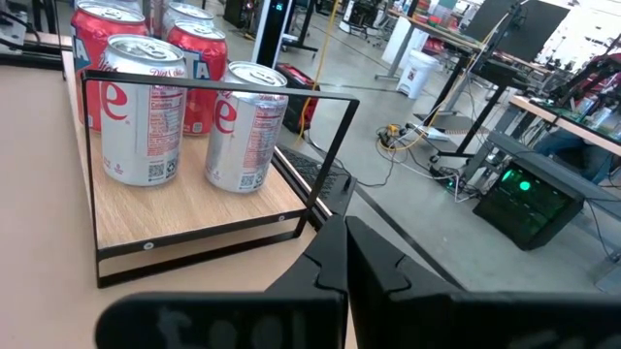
When you look at this photo, can you tell me which of the two, pixel <580, 171> or pixel <381, 148>, is positioned farther away from the camera that took it?

Pixel <381, 148>.

How far does the camera sit from pixel <387, 226>?

Approx. 209.3 cm.

Say the depth of pixel <266, 75>.

Approx. 29.7 cm.

Does the gap between the lens and pixel <241, 95> exceed 10 cm? Return a boolean.

True

What is the distance between the camera and pixel <209, 70>?

Approx. 34.6 cm.

Find the depth of pixel <93, 257>.

Approx. 27.6 cm.

